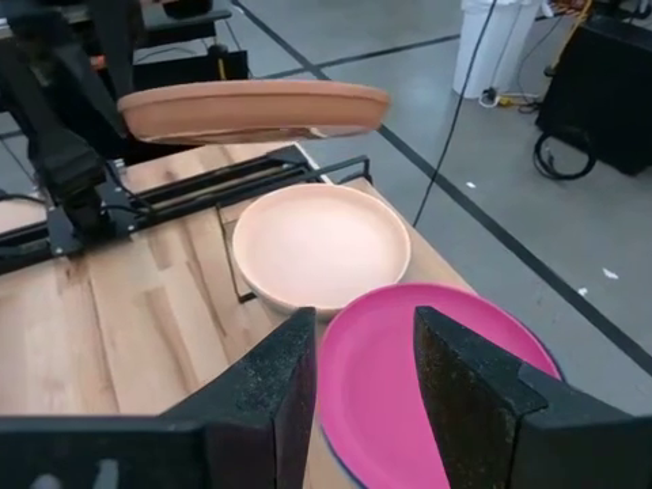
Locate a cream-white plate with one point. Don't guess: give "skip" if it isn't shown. (321, 245)
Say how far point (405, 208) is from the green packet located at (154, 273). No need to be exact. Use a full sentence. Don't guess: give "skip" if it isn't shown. skip
